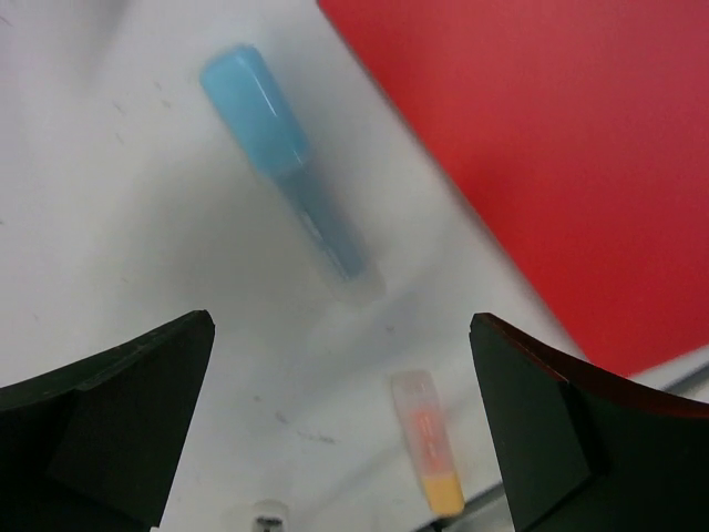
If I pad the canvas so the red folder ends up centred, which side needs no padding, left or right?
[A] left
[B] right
A

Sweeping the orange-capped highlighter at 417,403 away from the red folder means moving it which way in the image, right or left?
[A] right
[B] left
B

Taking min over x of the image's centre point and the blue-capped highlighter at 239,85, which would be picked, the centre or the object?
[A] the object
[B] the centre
A

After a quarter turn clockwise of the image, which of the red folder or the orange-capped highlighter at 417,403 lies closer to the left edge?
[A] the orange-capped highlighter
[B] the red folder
A

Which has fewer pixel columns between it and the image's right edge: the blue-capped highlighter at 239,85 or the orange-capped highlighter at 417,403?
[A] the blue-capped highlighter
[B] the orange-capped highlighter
B

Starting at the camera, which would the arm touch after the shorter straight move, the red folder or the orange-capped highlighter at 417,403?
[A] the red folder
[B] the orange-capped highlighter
A

